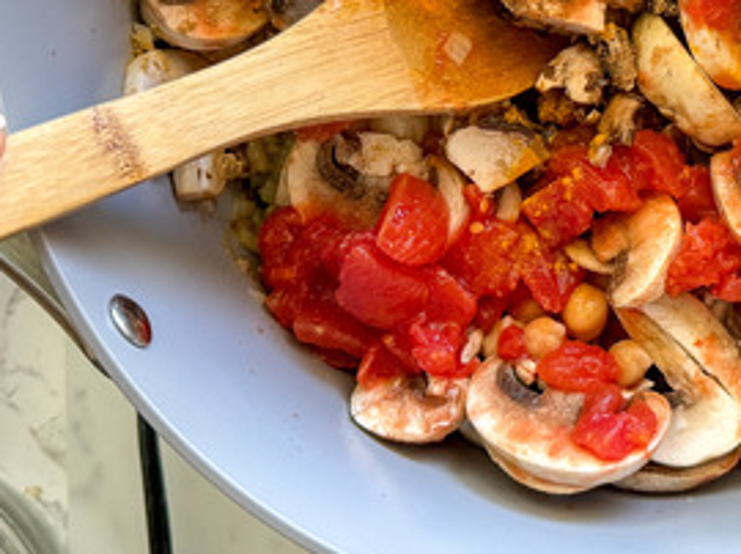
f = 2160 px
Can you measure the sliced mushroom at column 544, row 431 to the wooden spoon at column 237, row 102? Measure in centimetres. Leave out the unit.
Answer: 9.2
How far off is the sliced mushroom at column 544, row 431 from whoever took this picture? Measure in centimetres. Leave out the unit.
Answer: 44.1
